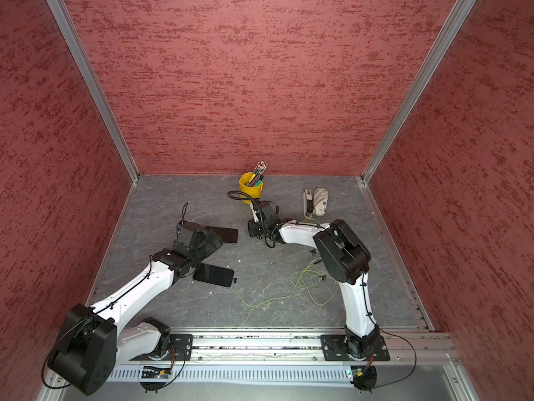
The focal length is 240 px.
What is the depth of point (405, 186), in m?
0.99
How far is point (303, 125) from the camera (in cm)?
103.8
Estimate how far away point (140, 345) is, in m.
0.58
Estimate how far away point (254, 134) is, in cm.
106.8
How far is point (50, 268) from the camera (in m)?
0.72
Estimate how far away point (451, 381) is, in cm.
71.1
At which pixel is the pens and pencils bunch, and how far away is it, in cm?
(256, 178), 105.1 cm
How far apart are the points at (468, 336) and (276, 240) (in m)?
0.62
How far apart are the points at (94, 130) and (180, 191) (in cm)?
43.2
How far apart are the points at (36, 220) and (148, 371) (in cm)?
55.2
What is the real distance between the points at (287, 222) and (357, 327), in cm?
33.1
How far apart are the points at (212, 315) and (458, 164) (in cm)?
92.4
